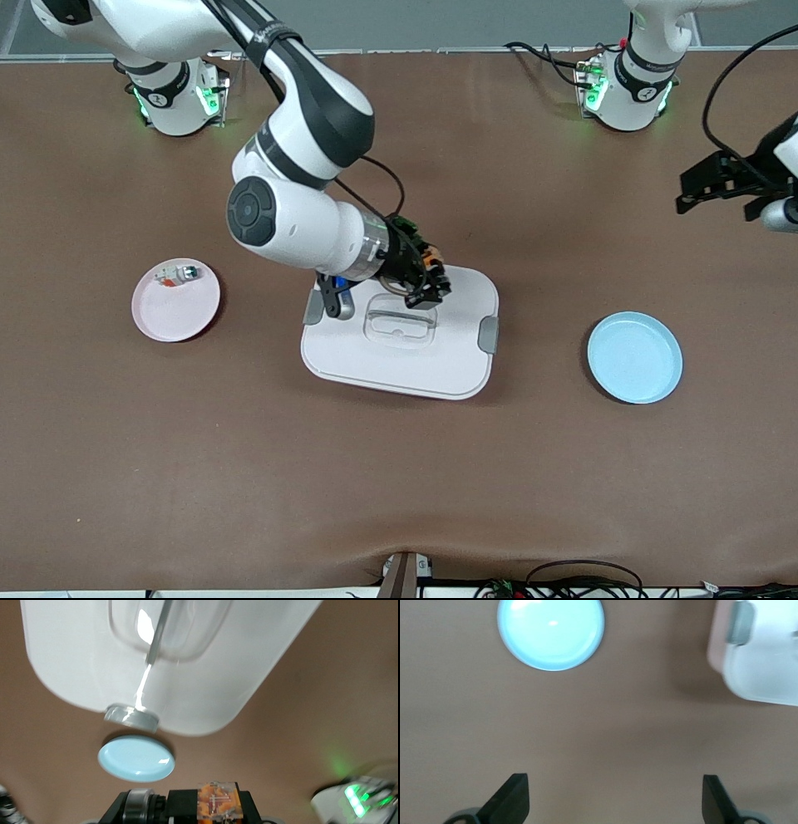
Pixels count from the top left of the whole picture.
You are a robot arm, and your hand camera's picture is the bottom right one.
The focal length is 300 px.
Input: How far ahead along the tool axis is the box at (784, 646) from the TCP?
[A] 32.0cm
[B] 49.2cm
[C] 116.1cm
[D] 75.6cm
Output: [A]
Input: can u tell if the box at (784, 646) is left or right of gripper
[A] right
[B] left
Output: [A]
